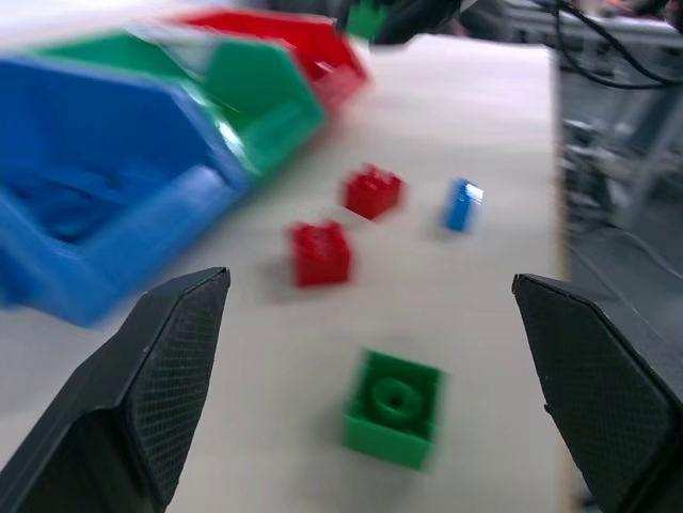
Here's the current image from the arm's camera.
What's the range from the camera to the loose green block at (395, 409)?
Maybe 14.9 centimetres.
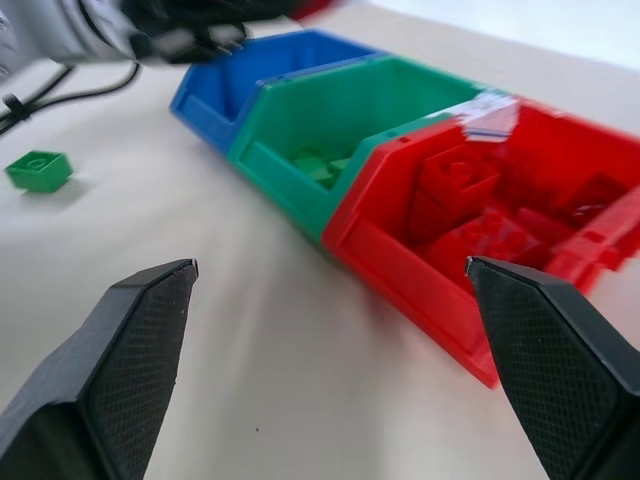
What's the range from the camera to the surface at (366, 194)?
Maybe 23.0 centimetres.
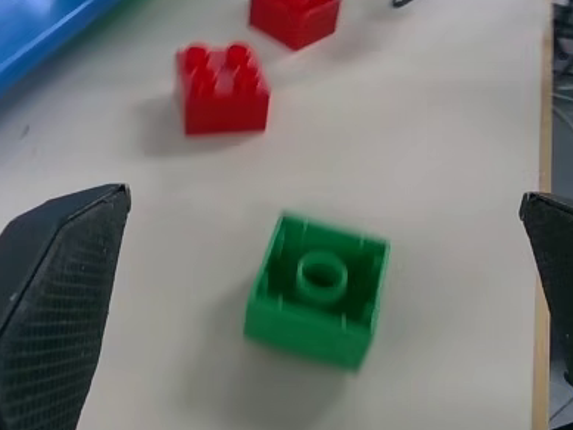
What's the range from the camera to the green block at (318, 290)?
Maybe 15.4 centimetres.
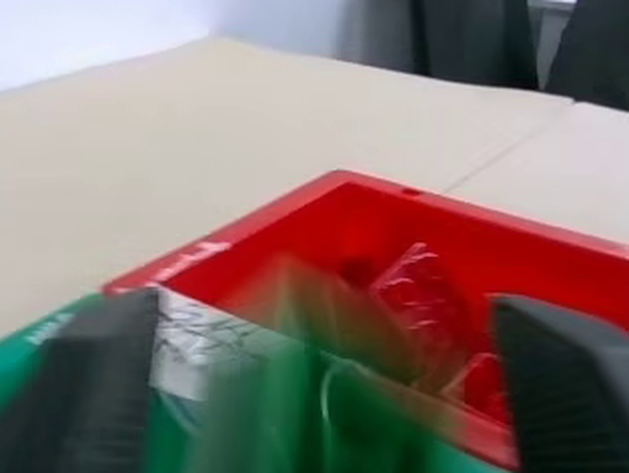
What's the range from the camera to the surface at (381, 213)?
Maybe 29.0 centimetres.
